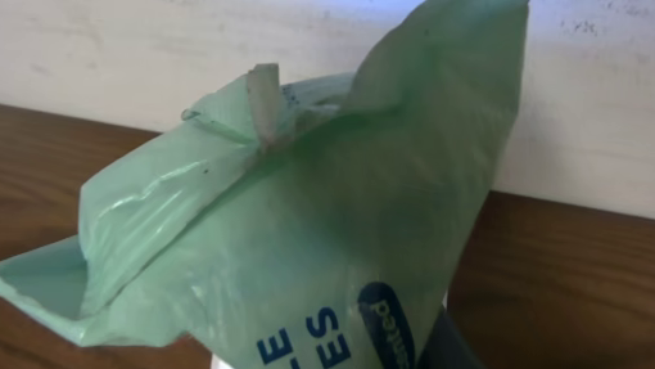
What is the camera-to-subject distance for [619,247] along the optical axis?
0.823 feet

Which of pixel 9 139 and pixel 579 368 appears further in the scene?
pixel 9 139

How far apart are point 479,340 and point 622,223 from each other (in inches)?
4.96

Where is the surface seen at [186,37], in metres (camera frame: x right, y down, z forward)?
(-0.071, -0.075, 0.212)

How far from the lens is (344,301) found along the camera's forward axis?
0.200 ft

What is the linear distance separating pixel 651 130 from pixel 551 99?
0.054m

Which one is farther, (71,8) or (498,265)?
(498,265)

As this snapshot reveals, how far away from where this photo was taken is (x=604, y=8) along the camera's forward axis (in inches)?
5.85

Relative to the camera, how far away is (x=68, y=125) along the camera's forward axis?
305mm

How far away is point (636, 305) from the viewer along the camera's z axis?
0.234 metres

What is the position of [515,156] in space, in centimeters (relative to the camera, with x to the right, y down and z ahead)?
(10.8, -1.6, 23.2)

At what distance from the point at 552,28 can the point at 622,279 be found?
0.167 meters

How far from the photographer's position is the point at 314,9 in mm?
180

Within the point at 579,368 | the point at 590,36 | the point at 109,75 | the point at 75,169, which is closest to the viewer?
the point at 590,36

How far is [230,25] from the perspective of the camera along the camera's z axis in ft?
0.649

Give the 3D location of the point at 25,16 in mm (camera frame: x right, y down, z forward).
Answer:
(-162, -91, 225)

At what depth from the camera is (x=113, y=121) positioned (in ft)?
0.972

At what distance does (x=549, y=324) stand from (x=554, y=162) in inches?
3.58

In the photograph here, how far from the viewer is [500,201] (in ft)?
0.880

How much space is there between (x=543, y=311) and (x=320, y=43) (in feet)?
0.631

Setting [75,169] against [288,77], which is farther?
[75,169]

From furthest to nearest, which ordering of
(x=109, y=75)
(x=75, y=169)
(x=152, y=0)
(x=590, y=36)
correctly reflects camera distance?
(x=75, y=169) → (x=109, y=75) → (x=152, y=0) → (x=590, y=36)
